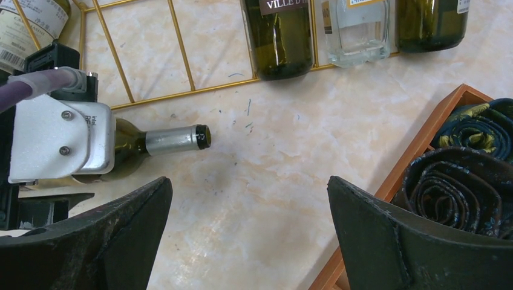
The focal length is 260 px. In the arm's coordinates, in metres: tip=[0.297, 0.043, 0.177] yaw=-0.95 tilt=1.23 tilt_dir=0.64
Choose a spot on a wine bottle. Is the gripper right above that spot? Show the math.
Wine bottle: pixel (47, 12)
Where the gripper would land: (260, 215)
Offset right in the image ≈ -0.298 m
Offset up in the image ≈ 0.272 m
Image right, in the arm's axes = (cos(yaw), sin(yaw)) = (cos(-0.95), sin(-0.95)) = (0.582, -0.813)
Image up, in the arm's axes = (-sin(yaw), cos(yaw)) = (0.813, 0.582)
Move = offset right * image right + offset up * image up = -0.298 * (0.582, -0.813) + 0.272 * (0.813, 0.582) = (0.048, 0.401) m
New position = tip + move = (0.297, 0.043) + (0.048, 0.401) = (0.345, 0.444) m
Distance to move = sqrt(0.048^2 + 0.401^2) = 0.404 m
Lined up (within 0.02 m)? 0.404 >= 0.02, so no
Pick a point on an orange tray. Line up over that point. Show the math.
Orange tray: pixel (465, 96)
Where the gripper would land: (260, 215)
Offset right in the image ≈ 0.228 m
Offset up in the image ≈ 0.119 m
Image right, in the arm's axes = (cos(yaw), sin(yaw)) = (cos(-0.95), sin(-0.95)) = (0.582, -0.813)
Image up, in the arm's axes = (-sin(yaw), cos(yaw)) = (0.813, 0.582)
Move = offset right * image right + offset up * image up = 0.228 * (0.582, -0.813) + 0.119 * (0.813, 0.582) = (0.229, -0.116) m
New position = tip + move = (0.297, 0.043) + (0.229, -0.116) = (0.526, -0.073) m
Distance to move = sqrt(0.229^2 + (-0.116)^2) = 0.257 m
Lined up to begin with (within 0.02 m)? 0.257 >= 0.02, so no
